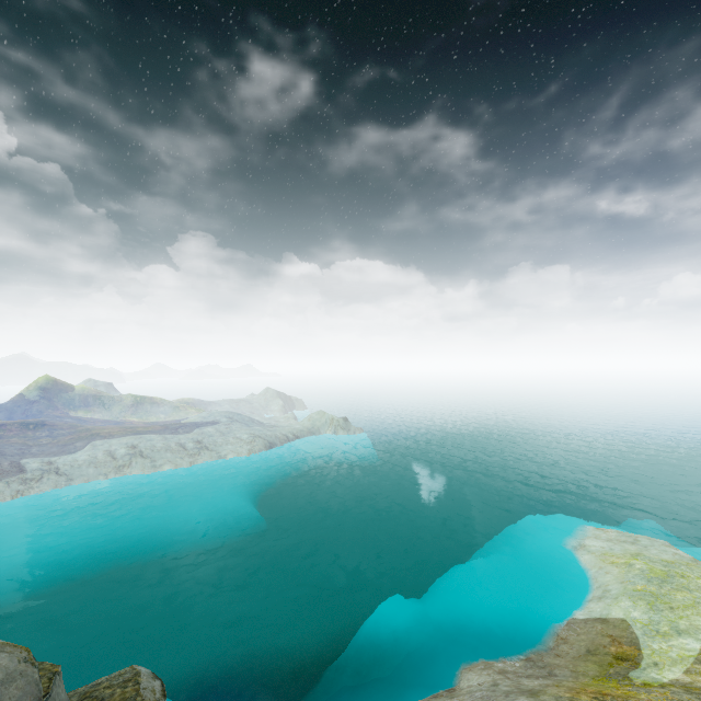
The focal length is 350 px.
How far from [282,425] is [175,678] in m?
41.1

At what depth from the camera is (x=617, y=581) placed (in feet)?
59.1

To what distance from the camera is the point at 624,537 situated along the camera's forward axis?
23.2m

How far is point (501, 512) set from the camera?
52375 mm

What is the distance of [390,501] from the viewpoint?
172 ft

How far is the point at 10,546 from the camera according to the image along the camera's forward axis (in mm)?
26344

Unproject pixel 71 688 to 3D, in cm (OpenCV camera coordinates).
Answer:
(-1868, 2264, 2348)

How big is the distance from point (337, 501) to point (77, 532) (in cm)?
3321

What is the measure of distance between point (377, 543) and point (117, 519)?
90.6 feet

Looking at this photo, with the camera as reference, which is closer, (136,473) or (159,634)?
(159,634)

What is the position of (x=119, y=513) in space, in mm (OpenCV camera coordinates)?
(-21502, 15169, 32688)

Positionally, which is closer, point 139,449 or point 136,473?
point 136,473

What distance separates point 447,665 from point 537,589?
8.34 meters

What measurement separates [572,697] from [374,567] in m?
30.4

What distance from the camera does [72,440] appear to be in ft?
139

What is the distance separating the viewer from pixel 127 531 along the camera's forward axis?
30141mm

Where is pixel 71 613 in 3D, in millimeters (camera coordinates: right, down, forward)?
(-20554, 19423, 25844)

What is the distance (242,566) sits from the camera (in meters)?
32.1

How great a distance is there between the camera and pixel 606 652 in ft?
44.0

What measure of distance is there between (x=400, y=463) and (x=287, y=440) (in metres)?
34.0

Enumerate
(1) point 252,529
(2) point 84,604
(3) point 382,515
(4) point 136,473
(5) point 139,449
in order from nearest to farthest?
(2) point 84,604, (1) point 252,529, (4) point 136,473, (5) point 139,449, (3) point 382,515

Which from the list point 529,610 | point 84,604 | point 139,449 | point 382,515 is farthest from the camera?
point 382,515

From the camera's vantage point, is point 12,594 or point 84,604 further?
point 84,604
